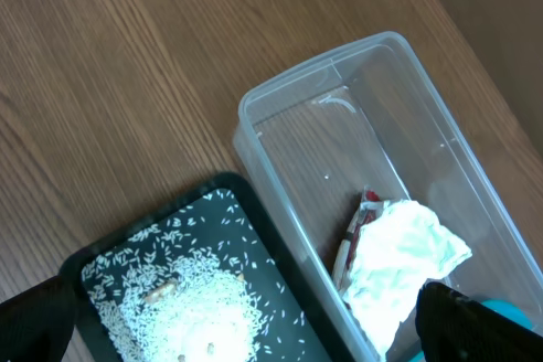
Find: distance between gripper tips and the black tray at column 238, row 198. Use m. Round it.
Answer: about 0.28m
